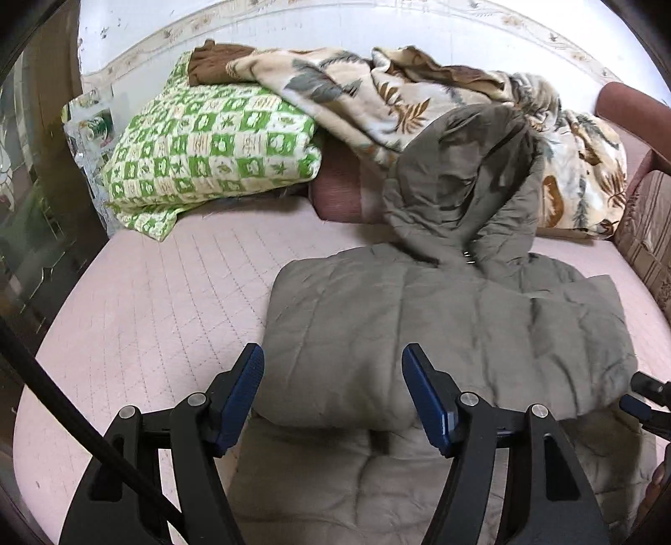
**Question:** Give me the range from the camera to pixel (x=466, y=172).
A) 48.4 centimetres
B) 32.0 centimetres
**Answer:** B

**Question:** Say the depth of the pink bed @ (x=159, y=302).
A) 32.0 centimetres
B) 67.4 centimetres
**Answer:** A

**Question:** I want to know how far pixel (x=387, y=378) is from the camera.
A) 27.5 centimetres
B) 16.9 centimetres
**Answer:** B

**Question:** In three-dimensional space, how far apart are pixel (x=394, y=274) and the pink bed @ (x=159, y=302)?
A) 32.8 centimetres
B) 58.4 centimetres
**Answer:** A

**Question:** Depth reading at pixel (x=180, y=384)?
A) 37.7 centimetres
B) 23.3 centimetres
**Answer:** B

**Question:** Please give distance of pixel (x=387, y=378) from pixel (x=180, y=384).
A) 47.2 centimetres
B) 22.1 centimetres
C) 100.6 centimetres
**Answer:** B

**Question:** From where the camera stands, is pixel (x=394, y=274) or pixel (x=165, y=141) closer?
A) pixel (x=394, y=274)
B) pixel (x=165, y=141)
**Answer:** A

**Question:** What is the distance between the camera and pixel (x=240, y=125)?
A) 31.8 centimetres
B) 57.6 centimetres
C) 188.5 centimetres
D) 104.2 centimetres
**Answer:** A

